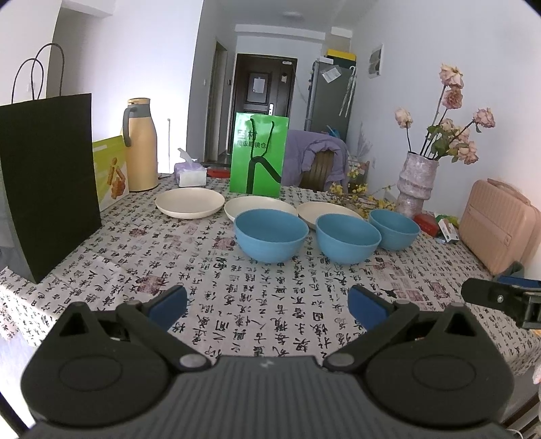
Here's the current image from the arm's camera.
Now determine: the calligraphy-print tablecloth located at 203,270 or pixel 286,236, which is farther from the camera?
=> pixel 286,236
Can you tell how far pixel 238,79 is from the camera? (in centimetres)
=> approx. 467.7 centimetres
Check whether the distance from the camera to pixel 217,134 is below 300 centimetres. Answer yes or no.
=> no
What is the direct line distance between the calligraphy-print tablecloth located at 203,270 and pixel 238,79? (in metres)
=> approx. 5.274 metres
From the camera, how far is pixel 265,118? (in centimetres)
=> approx. 79.0 centimetres
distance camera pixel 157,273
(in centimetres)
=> approx. 44.9 centimetres
